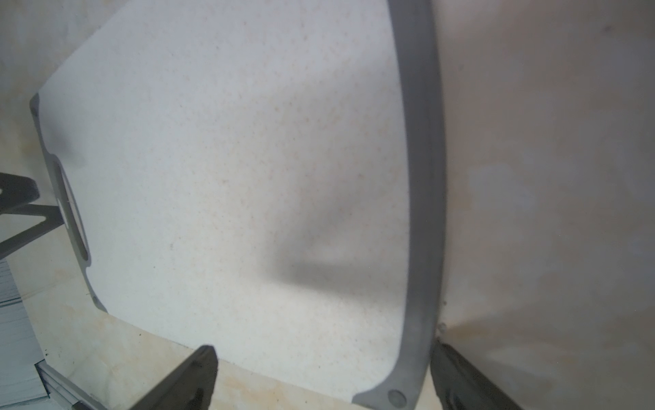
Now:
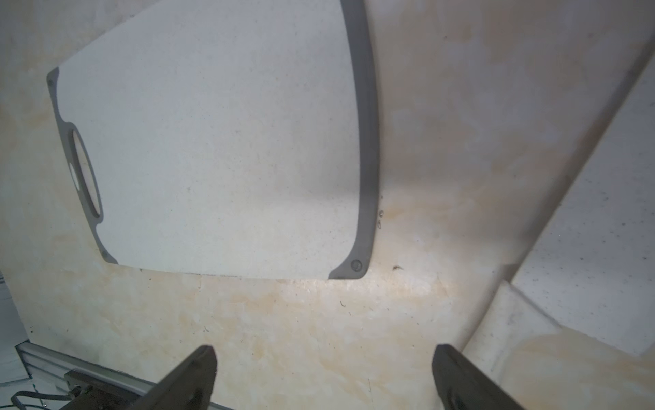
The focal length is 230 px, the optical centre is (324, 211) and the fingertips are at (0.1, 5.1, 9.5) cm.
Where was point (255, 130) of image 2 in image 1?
[247, 182]
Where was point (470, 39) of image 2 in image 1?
out of view
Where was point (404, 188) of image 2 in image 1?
[486, 296]
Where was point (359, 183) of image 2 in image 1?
[406, 281]
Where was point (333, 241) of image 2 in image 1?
[360, 354]
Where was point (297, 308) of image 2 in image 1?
out of view
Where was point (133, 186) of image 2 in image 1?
[115, 233]
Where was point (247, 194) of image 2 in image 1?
[240, 265]
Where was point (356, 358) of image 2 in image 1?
out of view
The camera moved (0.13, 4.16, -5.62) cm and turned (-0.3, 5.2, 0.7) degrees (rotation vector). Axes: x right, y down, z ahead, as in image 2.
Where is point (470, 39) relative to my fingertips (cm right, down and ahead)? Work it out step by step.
Match in image 1: out of view, so can't triangulate
Estimated depth: about 11.5 cm
Right of the camera: about 7.3 cm
Down from the camera: about -8.0 cm
From the fingertips = (right, down, depth) - fingertips = (7.3, -8.0, 11.5) - (0.1, 5.1, 9.5) = (7.2, -13.1, 2.0) cm
Would the fingertips close on that exact spot? no
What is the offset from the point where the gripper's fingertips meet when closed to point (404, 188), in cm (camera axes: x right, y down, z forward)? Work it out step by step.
Match in image 1: (486, 296)
Lens distortion: small
Without the rotation = (486, 296) rotated by (0.3, -5.2, -0.7) degrees = (457, 288)
Disparity in y = 288 - 188 = 100 px
Pixels from centre = 288 - 211 = 77 px
Depth = (focal length * move down - pixels from centre * move ahead) / disparity = (230 * 4.16 - 77 * (-5.62)) / 100 = (956.8 - (-432.74)) / 100 = 1389.54 / 100 = 13.9 cm
Right of the camera = (x - centre x) * depth / focal length = (404 - 324) * 13.9 / 230 = 4.8 cm
Down from the camera = (y - centre y) * depth / focal length = (188 - 211) * 13.9 / 230 = -1.4 cm
From the fingertips = (right, down, depth) - fingertips = (4.8, -1.4, 13.9) - (0.1, 5.1, 9.5) = (4.7, -6.5, 4.4) cm
Would the fingertips close on that exact spot? no
